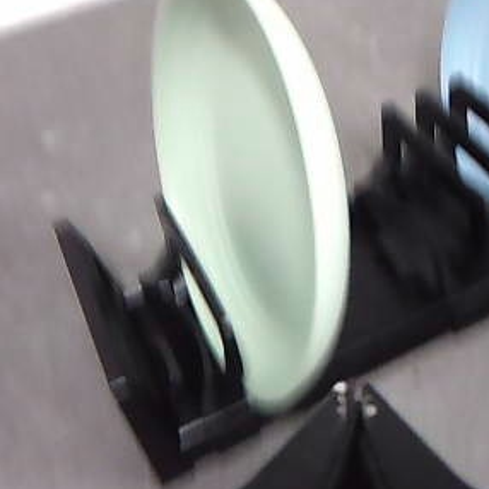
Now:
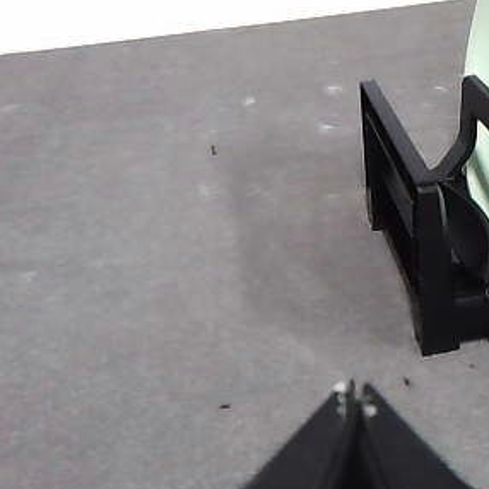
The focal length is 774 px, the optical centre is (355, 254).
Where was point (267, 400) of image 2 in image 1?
out of view
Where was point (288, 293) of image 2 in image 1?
[34, 436]
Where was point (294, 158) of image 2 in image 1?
[21, 249]
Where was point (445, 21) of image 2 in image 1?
hidden
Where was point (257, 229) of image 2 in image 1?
out of view
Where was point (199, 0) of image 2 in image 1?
out of view
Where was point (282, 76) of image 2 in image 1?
out of view
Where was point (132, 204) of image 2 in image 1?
out of view
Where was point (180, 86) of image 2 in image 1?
out of view
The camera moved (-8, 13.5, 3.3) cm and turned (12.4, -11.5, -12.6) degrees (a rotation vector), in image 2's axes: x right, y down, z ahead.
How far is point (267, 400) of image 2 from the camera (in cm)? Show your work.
Same point in image 1: out of view, so can't triangulate
Depth ~ 31.8 cm
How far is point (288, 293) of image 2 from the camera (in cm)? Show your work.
Same point in image 1: (34, 436)
Lens distortion: small
Without the rotation = (34, 436) rotated by (-12.4, 11.5, 12.6) degrees = (139, 545)
Shift in y = 545 - 293 = 252 px
Pixels from centre = 545 - 254 = 291 px
Depth = (focal length * move down - pixels from centre * move ahead) / shift = (774 * 13.5 - 291 * 3.3) / 252 = (10449 - 960.3) / 252 = 9488.7 / 252 = 37.7 cm
